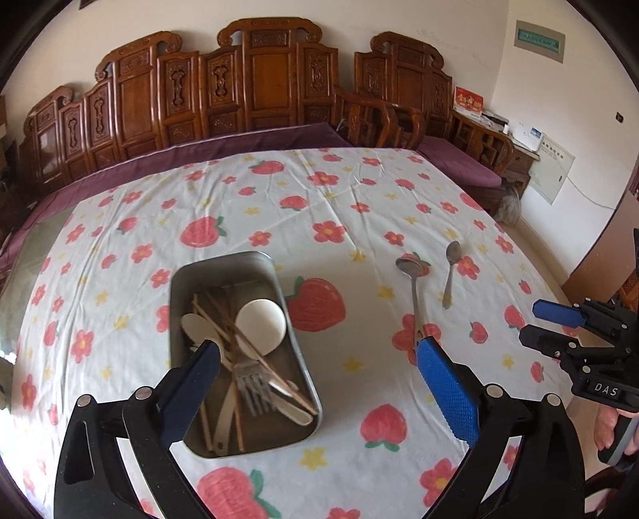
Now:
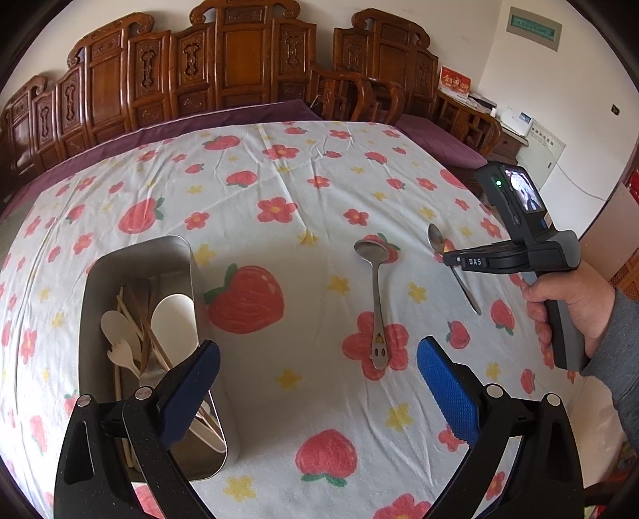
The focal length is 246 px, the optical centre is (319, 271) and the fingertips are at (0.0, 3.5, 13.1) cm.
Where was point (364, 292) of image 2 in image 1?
[406, 298]
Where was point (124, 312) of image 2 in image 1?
[202, 315]
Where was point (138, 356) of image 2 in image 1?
[225, 351]
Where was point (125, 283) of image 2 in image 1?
[200, 290]
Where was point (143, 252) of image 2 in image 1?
[223, 264]
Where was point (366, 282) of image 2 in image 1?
[407, 291]
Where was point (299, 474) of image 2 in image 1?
[363, 442]
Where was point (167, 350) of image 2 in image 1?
[256, 345]
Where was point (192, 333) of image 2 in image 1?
[278, 331]
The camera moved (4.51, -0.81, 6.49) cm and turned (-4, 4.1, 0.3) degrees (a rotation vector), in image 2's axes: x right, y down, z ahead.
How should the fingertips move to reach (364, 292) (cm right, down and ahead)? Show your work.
Match in image 1: (406, 298)
Lens distortion: too large to triangulate
Depth by eye ~ 26.0 cm
Right of the camera = (x - centre x) * depth / focal length = (364 - 319) * 26.0 / 246 = 4.8 cm
Down from the camera = (y - centre y) * depth / focal length = (292 - 271) * 26.0 / 246 = 2.2 cm
Offset = (right, down, depth) - fingertips = (4.8, 2.2, 26.0) - (0.0, 3.5, 13.1) = (4.8, -1.3, 12.9) cm
Between the fingers? no
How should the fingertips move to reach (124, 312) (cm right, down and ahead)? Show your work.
Match in image 1: (202, 315)
Lens distortion: too large to triangulate
Depth by eye ~ 19.3 cm
Right of the camera ~ -20.2 cm
Down from the camera ~ 4.2 cm
Offset = (right, down, depth) - fingertips = (-20.2, 4.2, 19.3) - (0.0, 3.5, 13.1) = (-20.2, 0.7, 6.2) cm
Between the fingers? no
